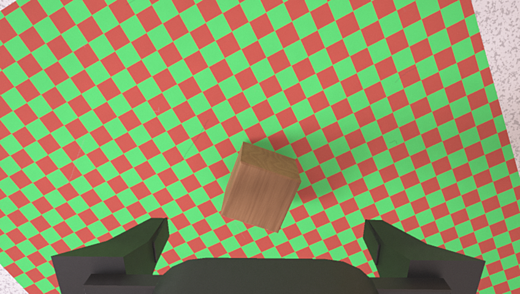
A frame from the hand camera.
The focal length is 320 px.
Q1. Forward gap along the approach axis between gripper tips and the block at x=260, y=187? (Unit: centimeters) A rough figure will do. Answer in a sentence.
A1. Moving straight along its axis, the tool tip reaches the level of the block at x=260, y=187 after 3 cm.

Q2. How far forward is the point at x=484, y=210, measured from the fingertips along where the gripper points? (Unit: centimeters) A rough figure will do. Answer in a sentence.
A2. Projected onto the approach axis, the distance from the fingertips to the point at x=484, y=210 comes to 7 cm.

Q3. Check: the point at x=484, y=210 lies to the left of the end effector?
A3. no

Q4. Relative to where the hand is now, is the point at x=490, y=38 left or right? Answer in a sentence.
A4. With respect to the fingers, the point at x=490, y=38 is located on the right.

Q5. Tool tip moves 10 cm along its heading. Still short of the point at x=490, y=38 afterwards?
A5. no

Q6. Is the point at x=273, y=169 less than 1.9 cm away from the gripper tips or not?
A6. no

